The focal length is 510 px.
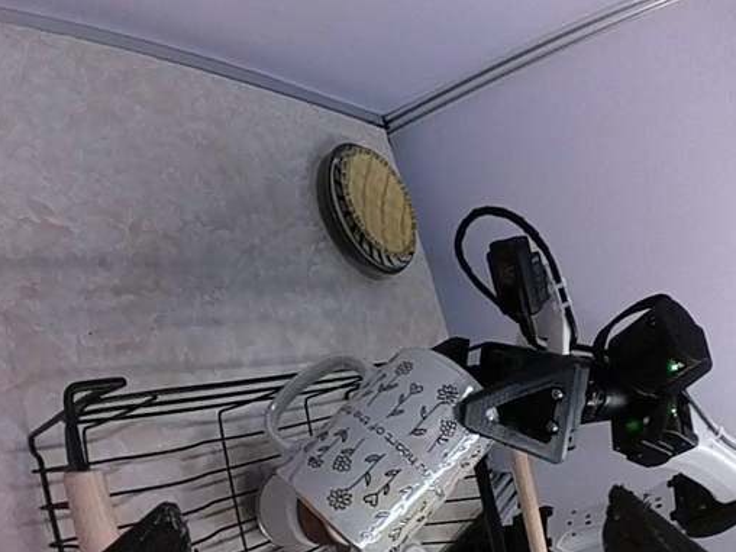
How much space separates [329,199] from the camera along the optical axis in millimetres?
688

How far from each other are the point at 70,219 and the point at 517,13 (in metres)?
0.701

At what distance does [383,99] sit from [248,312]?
55.2cm

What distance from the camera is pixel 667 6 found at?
71.0 cm

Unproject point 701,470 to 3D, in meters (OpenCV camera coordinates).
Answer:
(0.338, 0.199, 0.418)

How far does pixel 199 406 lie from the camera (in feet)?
1.463

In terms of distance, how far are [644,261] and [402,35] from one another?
1.762 feet

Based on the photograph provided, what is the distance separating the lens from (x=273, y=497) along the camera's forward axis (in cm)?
42.0

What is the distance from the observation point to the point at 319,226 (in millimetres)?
687

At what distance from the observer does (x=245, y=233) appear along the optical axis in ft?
1.873

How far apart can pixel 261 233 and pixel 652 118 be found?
665 mm

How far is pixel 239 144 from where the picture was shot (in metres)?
0.605

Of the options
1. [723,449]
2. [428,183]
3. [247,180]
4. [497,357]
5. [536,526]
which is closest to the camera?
[497,357]

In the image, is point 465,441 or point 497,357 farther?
point 497,357

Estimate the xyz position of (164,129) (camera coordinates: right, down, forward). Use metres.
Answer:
(-0.222, -0.158, 0.512)

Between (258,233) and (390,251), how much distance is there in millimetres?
225

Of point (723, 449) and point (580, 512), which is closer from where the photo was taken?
point (723, 449)

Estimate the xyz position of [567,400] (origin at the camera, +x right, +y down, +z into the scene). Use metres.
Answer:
(0.120, 0.076, 0.289)

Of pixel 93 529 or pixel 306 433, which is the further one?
pixel 306 433

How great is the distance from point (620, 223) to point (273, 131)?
58.1 cm

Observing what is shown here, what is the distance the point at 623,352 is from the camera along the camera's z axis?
0.360 metres

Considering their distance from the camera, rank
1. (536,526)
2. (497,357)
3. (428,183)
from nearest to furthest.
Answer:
(497,357)
(536,526)
(428,183)

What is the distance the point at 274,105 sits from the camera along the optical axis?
68.8cm
